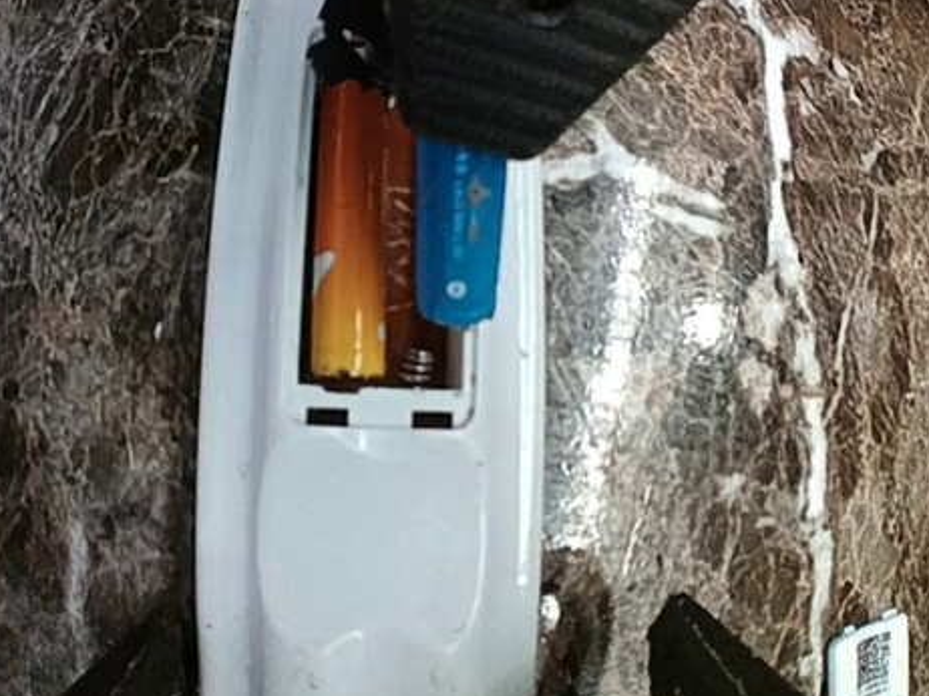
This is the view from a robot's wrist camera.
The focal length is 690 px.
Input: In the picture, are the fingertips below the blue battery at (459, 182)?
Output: Yes.
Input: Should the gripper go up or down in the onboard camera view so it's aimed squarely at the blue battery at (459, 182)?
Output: Up.
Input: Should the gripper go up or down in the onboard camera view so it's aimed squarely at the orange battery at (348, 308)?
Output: Up.
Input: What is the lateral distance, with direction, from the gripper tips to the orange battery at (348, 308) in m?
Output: 0.010 metres to the left.
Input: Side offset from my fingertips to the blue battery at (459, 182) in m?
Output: 0.003 metres to the right.
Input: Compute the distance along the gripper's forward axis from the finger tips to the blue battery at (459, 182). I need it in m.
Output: 0.011 metres.
